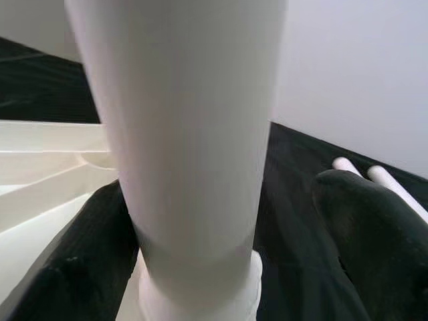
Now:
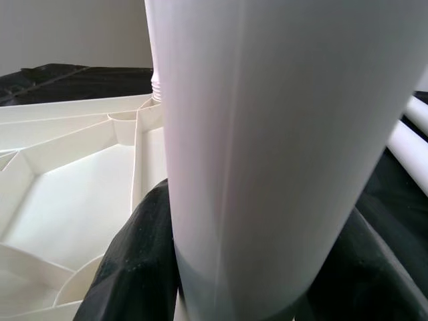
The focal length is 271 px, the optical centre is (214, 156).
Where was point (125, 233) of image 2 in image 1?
on the gripper
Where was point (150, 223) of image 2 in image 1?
on the gripper
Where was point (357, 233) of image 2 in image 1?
on the gripper
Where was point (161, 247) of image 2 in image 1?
on the gripper
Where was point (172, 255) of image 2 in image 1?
on the gripper
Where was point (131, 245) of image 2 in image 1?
on the gripper
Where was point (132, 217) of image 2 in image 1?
on the gripper
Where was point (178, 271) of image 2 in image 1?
on the gripper
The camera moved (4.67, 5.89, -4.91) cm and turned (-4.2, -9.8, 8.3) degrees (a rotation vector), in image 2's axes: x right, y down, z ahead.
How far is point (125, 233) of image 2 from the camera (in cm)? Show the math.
Same point in image 1: it moves with the camera, so can't triangulate
Depth ≈ 6.3 cm
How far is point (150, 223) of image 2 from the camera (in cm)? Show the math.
Same point in image 1: it moves with the camera, so can't triangulate
Depth ≈ 6.3 cm
